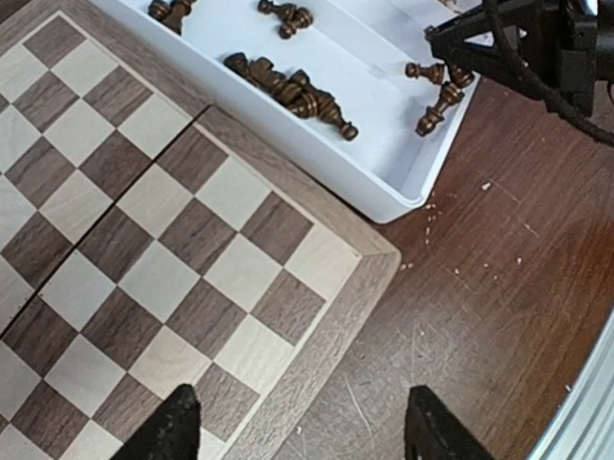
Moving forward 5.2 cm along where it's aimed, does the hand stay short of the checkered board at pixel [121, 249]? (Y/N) Y
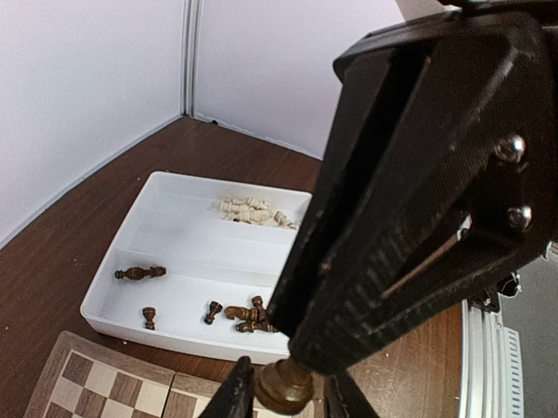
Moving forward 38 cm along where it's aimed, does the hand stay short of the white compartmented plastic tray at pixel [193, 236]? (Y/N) N
